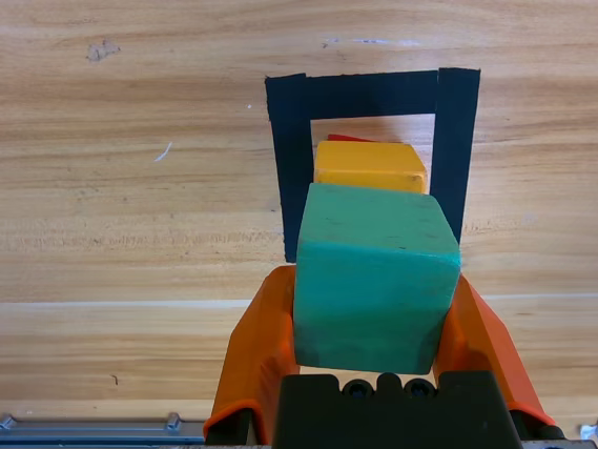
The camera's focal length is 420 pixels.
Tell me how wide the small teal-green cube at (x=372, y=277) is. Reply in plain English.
The breadth of the small teal-green cube at (x=372, y=277) is about 4.1 centimetres.

